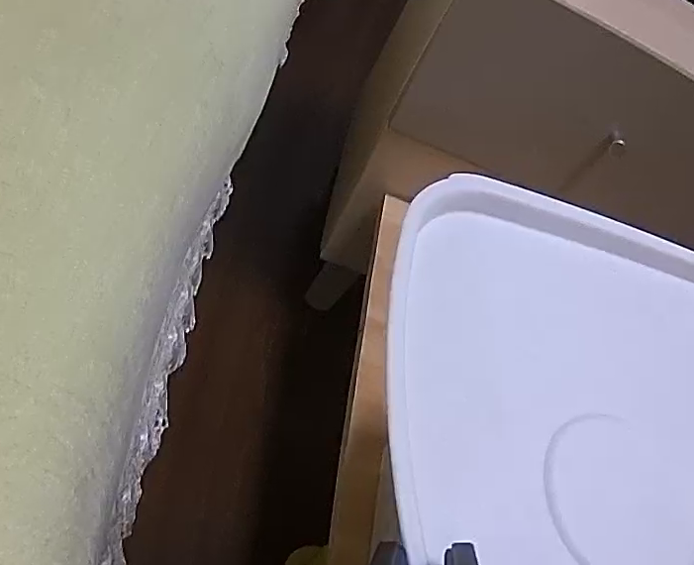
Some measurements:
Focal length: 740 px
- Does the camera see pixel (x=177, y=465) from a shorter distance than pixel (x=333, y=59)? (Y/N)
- Y
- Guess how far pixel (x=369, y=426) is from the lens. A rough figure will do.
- 567 millimetres
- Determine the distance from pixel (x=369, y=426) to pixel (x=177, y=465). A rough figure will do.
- 234 millimetres
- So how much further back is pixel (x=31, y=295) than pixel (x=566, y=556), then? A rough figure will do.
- 125 millimetres
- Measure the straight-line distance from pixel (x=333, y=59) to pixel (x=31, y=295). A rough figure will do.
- 1146 millimetres
